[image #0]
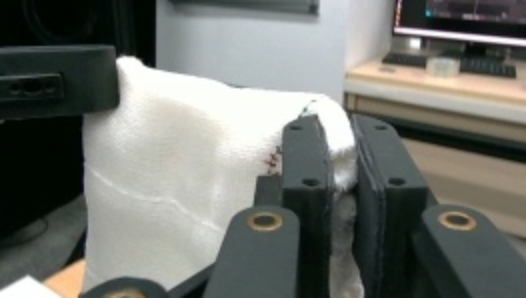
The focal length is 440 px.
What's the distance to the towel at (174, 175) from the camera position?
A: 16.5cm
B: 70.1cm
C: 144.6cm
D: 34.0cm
A

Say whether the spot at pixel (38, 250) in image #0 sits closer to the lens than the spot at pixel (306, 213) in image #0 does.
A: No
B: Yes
A

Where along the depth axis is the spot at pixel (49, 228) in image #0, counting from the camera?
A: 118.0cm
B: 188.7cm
B

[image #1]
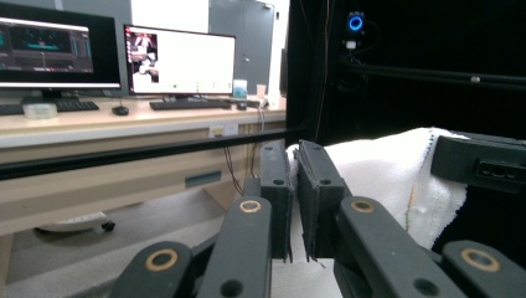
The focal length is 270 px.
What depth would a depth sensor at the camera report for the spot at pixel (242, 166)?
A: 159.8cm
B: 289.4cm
A

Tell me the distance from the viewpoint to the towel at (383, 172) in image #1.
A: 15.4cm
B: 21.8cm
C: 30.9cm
A

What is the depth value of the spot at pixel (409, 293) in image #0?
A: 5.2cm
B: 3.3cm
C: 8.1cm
C

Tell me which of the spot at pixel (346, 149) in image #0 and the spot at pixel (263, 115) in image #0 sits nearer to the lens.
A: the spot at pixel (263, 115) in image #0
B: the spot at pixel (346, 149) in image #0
B

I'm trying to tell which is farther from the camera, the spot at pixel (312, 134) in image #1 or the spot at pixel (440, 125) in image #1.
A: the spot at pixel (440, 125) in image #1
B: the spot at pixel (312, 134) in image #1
B

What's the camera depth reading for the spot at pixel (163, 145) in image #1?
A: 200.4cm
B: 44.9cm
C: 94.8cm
C

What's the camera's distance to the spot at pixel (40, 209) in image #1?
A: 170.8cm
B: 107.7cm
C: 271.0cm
B

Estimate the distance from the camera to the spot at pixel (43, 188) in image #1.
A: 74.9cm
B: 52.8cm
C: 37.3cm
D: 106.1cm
D

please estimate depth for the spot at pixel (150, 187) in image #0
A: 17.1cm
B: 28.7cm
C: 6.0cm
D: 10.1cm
A

